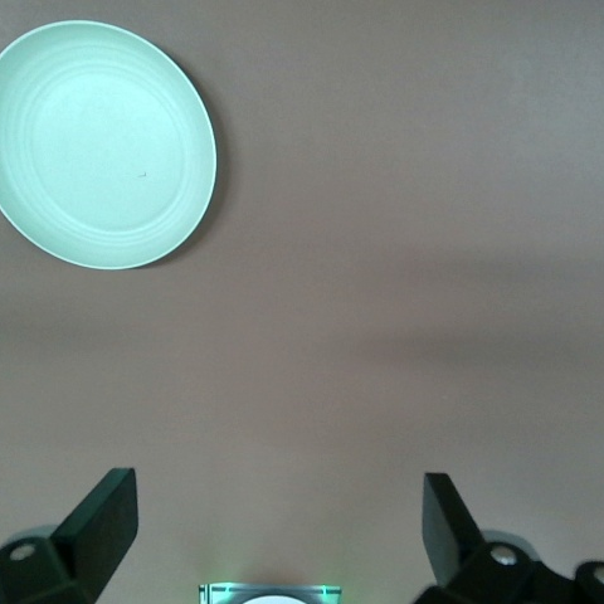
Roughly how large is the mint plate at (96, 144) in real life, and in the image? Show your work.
Physical size ≈ 22.7 cm
Edges: (13, 226), (175, 64)
Apparent size = √((175 − 13)² + (226 − 64)²) = 229 px
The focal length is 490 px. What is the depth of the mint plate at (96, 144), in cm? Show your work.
Depth = focal length × physical size / apparent size = 490 × 22.7 / 229 = 48.6 cm
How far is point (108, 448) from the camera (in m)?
0.59
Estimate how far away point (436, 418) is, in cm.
58.4
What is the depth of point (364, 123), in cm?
48.0
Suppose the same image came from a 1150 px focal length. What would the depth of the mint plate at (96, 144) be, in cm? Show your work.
Depth = focal length × physical size / apparent size = 1150 × 22.7 / 229 = 114.0 cm
